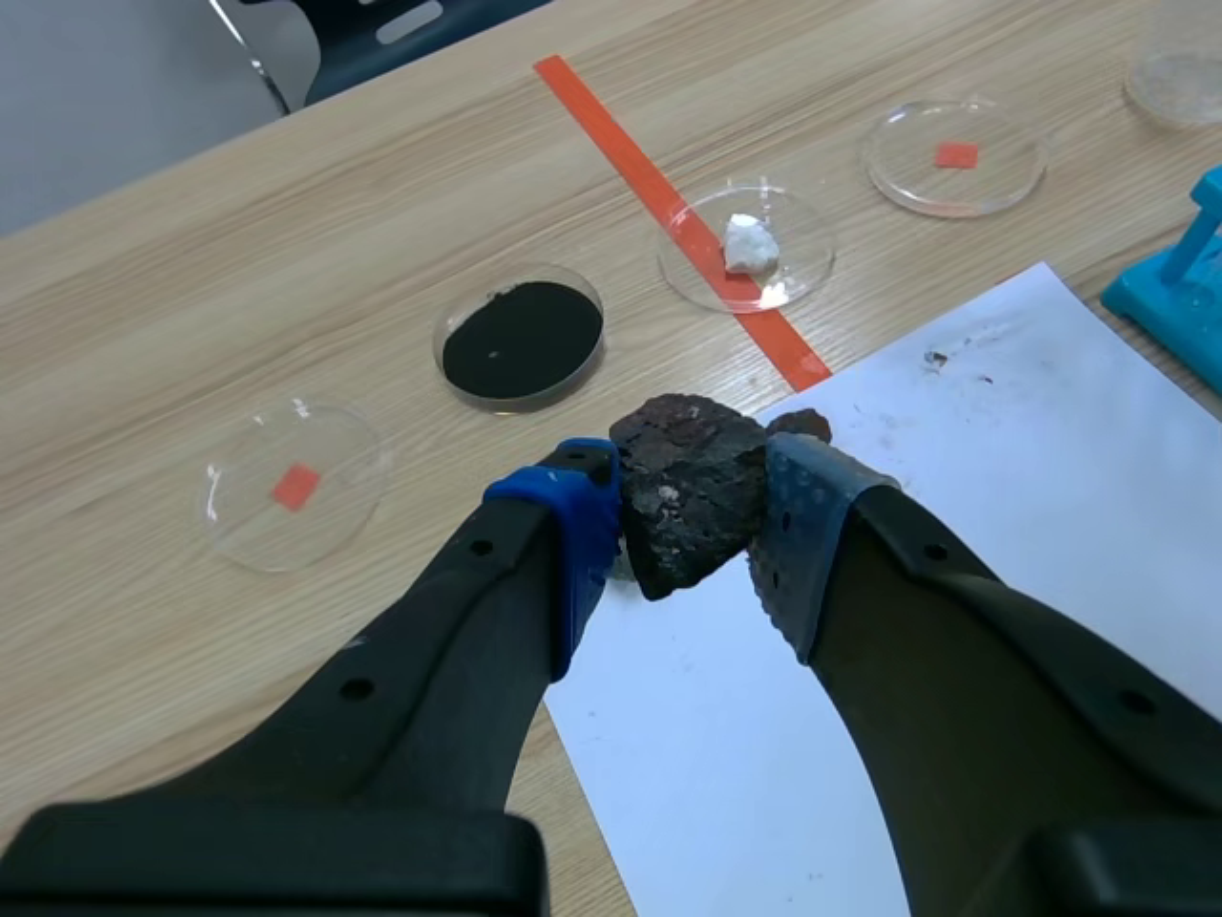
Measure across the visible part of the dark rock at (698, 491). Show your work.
Real size ~ 2.3 cm
Edge pixels: (622, 502), (764, 483)
Apparent size = sqrt((764 - 622)**2 + (502 - 483)**2) = 143 px
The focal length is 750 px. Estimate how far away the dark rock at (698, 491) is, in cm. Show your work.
Depth = focal length * real size / apparent size = 750 * 2.3 / 143 = 12.1 cm
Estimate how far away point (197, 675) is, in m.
0.32
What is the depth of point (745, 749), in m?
0.27
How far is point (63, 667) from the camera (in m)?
0.33
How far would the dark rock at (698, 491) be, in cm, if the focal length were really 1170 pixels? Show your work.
Depth = focal length * real size / apparent size = 1170 * 2.3 / 143 = 18.8 cm
